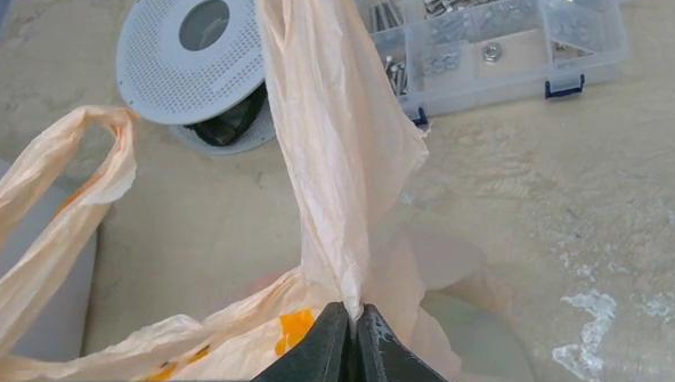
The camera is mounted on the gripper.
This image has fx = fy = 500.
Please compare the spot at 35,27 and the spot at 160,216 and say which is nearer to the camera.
Measured from the camera, the closer of the spot at 35,27 and the spot at 160,216 is the spot at 160,216.

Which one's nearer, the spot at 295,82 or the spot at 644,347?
Of the spot at 295,82 and the spot at 644,347, the shallower in depth is the spot at 295,82.

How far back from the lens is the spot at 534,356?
The distance from the camera to the spot at 534,356 is 0.319 m.

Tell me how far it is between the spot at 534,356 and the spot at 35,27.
Between the spot at 534,356 and the spot at 35,27, the distance is 0.728 m.

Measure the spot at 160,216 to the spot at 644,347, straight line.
Straight-line distance, the spot at 160,216 to the spot at 644,347: 0.422 m.

